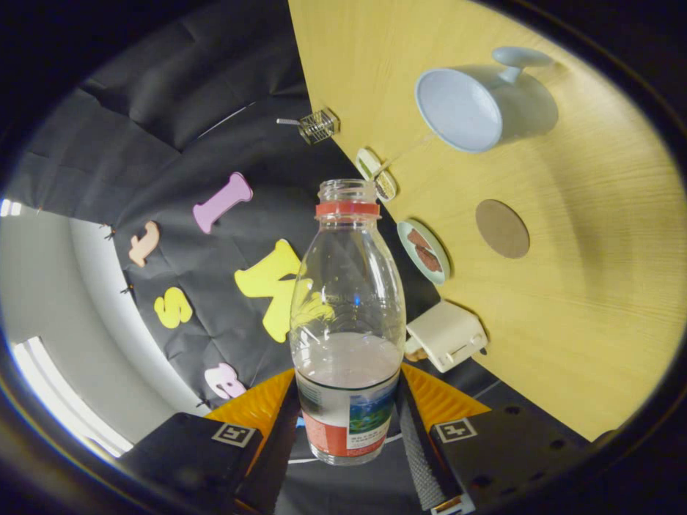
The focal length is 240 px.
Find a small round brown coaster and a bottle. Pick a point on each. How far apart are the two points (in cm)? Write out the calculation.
Small round brown coaster: at (502, 228), depth ~ 26.5 cm
Bottle: at (349, 308), depth ~ 9.8 cm
Offset across the image ~ 22.2 cm
Depth offset = 26.5 - 9.8 = 16.7 cm
Straight-line distance = sqrt(offset across the image**2 + depth offset**2) = sqrt(22.2**2 + 16.7**2) = 27.8 cm
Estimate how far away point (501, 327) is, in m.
0.415
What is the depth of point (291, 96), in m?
0.756
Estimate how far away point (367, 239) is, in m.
0.105
